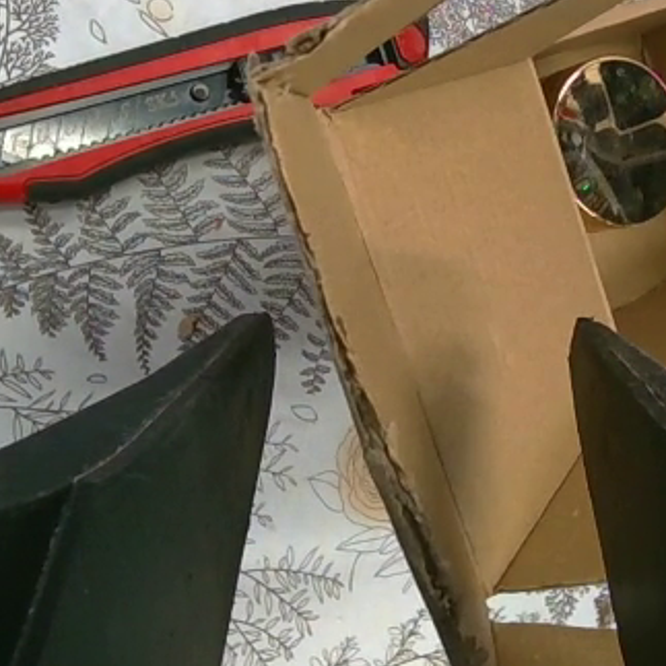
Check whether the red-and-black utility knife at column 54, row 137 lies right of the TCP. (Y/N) N
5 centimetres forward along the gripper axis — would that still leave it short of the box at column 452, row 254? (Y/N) N
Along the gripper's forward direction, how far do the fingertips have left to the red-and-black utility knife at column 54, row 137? approx. 0.071 metres
